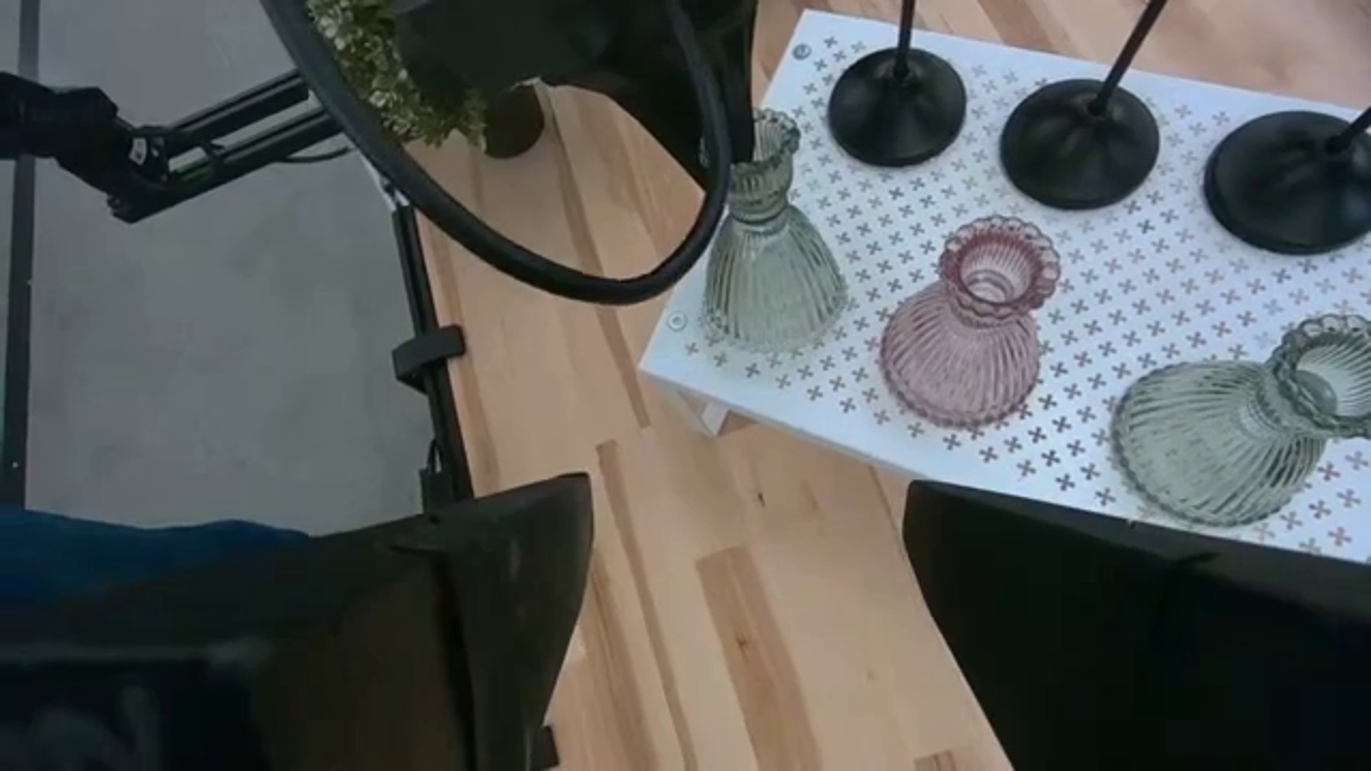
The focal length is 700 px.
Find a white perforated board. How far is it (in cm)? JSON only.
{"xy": [1172, 296], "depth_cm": 30.8}
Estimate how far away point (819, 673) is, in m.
0.433
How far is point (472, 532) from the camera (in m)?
0.069
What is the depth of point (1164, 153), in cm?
32.8
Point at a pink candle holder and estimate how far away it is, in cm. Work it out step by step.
Location: (958, 343)
Endpoints: (930, 286), (1037, 364)
Size in the image = sqrt((1037 - 930)**2 + (364 - 286)**2) = 132 px
Physical size ~ 5.4 cm
Depth = focal length * physical size / size in the image = 700 * 5.4 / 132 = 28.6 cm
